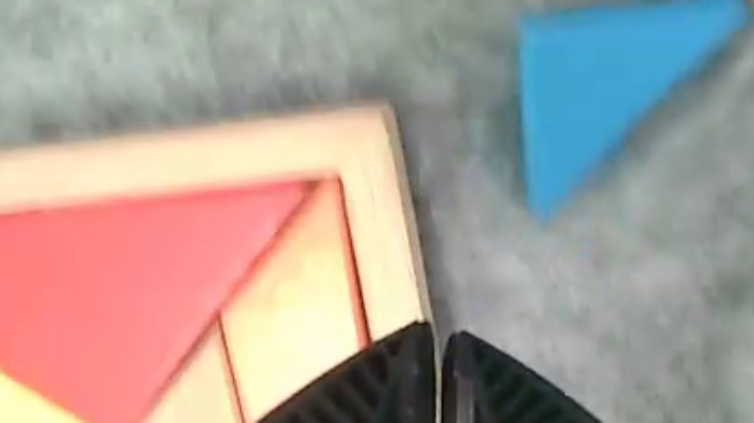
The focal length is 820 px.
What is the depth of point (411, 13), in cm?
14.4
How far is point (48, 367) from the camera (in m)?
0.171
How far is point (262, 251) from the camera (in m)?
0.154
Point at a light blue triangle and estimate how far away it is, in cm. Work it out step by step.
Pixel: (604, 88)
Endpoints: (550, 14), (646, 114)
Apparent span = sqrt((646 - 550)**2 + (114 - 14)**2) = 139 px
Real span ~ 2.3 cm
Depth = focal length * real span / apparent span = 820 * 2.3 / 139 = 13.6 cm
